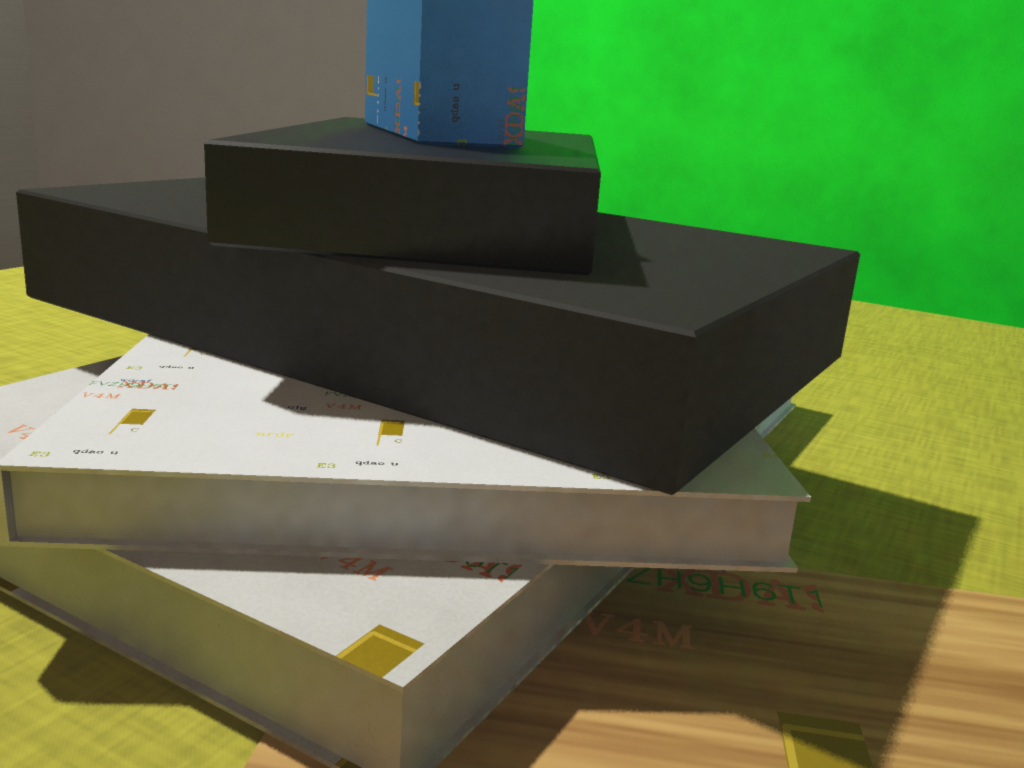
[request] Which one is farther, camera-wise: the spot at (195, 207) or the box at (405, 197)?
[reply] the spot at (195, 207)
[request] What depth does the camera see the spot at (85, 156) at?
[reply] 356.8 cm
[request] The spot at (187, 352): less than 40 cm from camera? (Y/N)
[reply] Y
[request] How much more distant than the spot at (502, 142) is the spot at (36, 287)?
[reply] 3.8 cm
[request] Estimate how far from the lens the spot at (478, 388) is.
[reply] 18.4 cm
